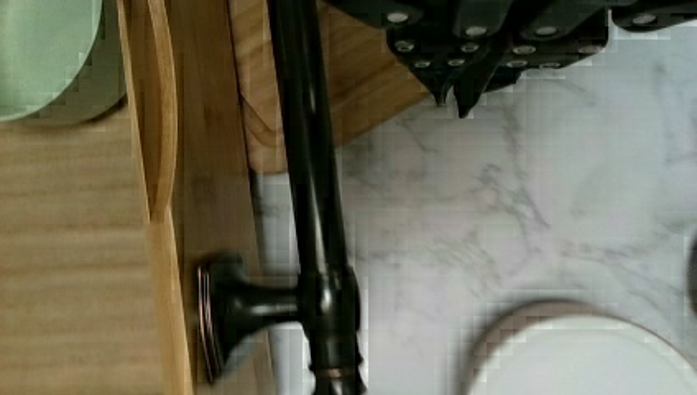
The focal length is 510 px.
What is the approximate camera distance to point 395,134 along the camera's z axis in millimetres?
303

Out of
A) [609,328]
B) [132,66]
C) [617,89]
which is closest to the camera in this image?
[132,66]

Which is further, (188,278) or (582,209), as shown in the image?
(582,209)

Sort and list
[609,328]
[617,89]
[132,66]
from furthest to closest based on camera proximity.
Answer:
[617,89]
[609,328]
[132,66]

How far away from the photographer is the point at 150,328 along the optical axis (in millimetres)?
296

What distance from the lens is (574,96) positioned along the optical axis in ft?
0.947

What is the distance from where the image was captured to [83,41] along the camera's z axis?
28.9 centimetres

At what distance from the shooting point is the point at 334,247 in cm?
22.1

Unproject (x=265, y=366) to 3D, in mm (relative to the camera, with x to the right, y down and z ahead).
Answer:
(-52, 99, 289)

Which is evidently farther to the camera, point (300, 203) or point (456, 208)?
point (456, 208)

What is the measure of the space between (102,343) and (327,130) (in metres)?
0.193

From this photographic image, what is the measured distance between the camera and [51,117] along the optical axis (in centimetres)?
25.0

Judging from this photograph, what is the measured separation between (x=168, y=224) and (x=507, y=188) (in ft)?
0.615

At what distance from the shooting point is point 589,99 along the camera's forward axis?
0.288m

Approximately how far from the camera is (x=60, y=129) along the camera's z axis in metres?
0.298

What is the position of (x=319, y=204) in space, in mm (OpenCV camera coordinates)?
(-16, 6, 219)

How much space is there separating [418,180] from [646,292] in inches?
5.57

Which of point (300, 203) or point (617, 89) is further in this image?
point (617, 89)

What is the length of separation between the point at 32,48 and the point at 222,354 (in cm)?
21.5

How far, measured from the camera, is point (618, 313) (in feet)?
0.941

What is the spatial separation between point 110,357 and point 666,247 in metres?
0.324

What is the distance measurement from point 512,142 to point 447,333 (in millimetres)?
118

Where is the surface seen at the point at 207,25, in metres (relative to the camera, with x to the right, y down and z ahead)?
(-0.076, -0.085, 0.260)
